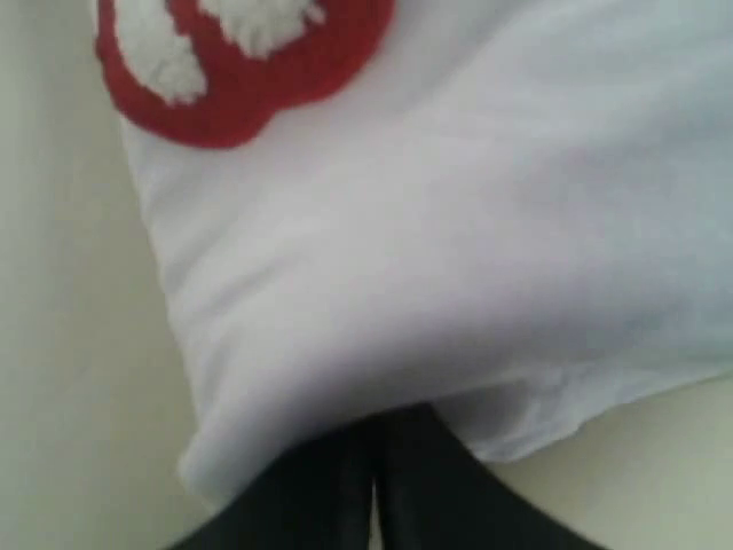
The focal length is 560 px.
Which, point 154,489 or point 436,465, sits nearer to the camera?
point 436,465

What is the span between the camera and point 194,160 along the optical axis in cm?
12.2

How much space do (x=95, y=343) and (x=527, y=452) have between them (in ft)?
0.32

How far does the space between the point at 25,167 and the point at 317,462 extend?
9.9 centimetres

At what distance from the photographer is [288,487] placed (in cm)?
7.1

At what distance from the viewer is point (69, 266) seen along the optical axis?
12.6cm

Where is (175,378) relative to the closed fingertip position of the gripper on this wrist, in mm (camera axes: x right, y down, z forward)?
(-43, -4, 5)

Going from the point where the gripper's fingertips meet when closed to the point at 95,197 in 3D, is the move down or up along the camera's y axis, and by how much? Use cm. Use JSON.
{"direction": "up", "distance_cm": 4.4}

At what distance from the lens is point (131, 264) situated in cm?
12.6

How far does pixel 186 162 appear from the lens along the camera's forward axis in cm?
12.3

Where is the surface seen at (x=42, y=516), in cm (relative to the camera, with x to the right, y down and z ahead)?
(-6.8, 5.7, 12.1)

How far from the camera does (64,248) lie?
127mm

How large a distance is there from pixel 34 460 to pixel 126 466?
0.064 feet

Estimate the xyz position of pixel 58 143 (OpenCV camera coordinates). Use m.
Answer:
(-0.070, -0.024, 0.130)

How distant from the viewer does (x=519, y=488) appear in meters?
0.12

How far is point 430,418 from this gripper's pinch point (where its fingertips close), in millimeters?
32

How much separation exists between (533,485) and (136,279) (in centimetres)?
9.8

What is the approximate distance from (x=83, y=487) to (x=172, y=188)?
67mm

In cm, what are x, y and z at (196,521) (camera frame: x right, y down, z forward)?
(-3.6, 5.8, 12.1)

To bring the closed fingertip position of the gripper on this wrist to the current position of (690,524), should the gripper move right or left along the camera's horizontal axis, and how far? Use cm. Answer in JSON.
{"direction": "right", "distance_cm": 6.7}

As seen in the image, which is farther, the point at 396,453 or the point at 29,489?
the point at 29,489

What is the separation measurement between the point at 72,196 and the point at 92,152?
0.01m

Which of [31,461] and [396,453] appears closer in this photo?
[396,453]

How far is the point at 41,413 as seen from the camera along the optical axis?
123mm

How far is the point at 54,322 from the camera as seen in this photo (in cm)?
12.5
